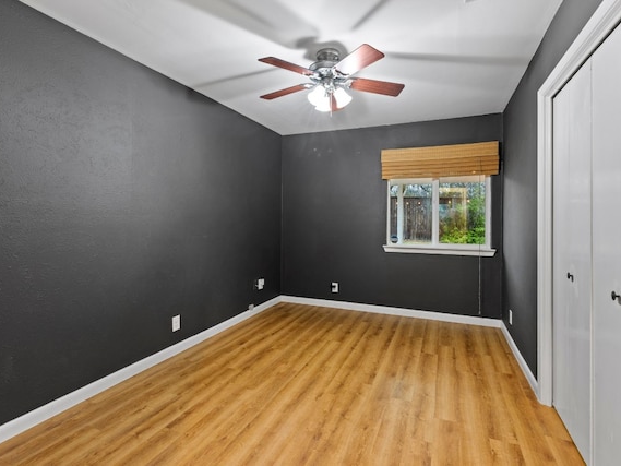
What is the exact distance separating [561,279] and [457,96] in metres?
2.06

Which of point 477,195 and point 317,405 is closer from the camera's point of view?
point 317,405

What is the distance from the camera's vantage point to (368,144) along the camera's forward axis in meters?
4.18

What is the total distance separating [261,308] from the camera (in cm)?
421

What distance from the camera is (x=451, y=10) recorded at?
1856 mm

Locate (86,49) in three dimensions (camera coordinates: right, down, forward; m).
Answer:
(-1.52, -1.25, 2.18)

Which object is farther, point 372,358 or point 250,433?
point 372,358

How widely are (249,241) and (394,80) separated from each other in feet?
7.96

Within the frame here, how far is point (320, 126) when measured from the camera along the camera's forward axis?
166 inches

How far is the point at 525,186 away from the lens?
2.55 metres

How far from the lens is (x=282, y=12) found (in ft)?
6.33

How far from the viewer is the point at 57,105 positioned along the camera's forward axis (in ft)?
6.66

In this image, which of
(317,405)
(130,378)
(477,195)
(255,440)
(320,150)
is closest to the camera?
(255,440)

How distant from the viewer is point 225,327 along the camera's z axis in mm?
3534

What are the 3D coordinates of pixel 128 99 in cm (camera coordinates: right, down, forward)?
(-142, -104, 248)

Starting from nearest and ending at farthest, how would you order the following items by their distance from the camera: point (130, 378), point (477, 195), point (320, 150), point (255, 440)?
point (255, 440) → point (130, 378) → point (477, 195) → point (320, 150)

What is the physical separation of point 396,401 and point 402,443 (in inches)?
16.5

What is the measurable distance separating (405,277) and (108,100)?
354cm

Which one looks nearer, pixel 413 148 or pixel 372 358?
pixel 372 358

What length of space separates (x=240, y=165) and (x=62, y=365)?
8.25ft

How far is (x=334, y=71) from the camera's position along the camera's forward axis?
2.30 m

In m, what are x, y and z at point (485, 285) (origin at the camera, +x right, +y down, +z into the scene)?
(2.06, 0.61, 3.67)

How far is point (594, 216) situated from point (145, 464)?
99.1 inches
